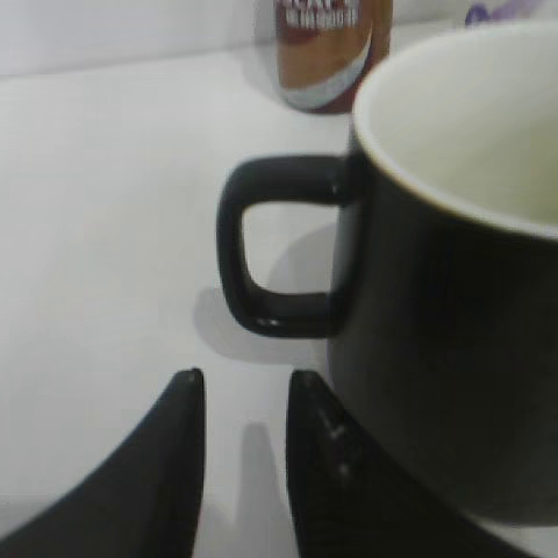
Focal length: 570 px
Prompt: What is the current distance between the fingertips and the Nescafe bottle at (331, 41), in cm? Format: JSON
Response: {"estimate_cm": 19.8}

